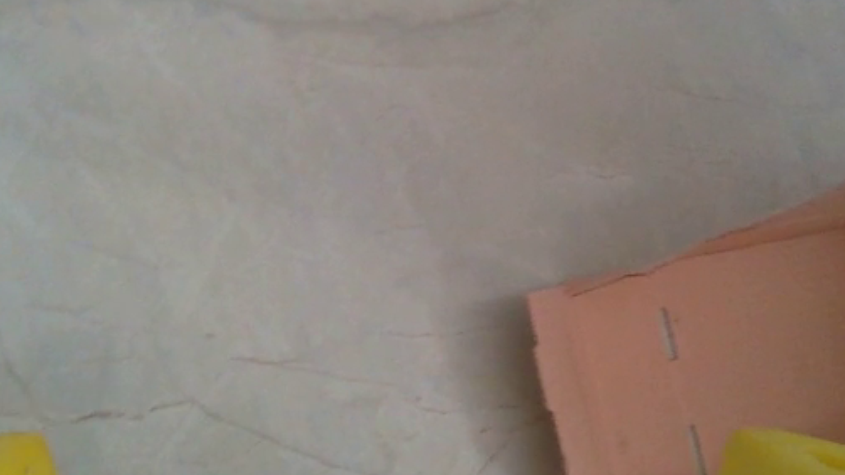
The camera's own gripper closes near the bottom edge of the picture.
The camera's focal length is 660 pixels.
What's the forward offset of the paper box @ (786, 324) from the fingertips along the tool axis? Give it in cm. Roughly is fine. around 16 cm
Find the left/right offset of the paper box @ (786, 324) relative to the tips of the gripper. Give it in cm. Roughly is fine. right by 17 cm
